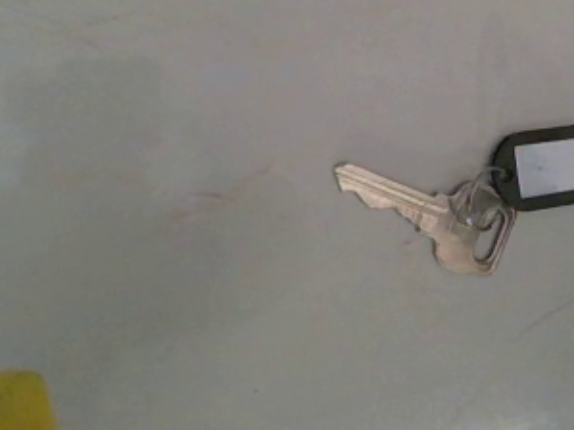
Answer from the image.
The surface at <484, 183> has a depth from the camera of 20.0 cm.
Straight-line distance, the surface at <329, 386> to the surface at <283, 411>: 1.3 cm.
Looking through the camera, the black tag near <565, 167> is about 20.5 cm away.
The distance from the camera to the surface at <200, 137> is 18.2 cm.
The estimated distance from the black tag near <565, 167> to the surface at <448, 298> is 4.9 cm.
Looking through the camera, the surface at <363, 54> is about 18.9 cm away.
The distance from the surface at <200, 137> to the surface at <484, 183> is 7.6 cm.
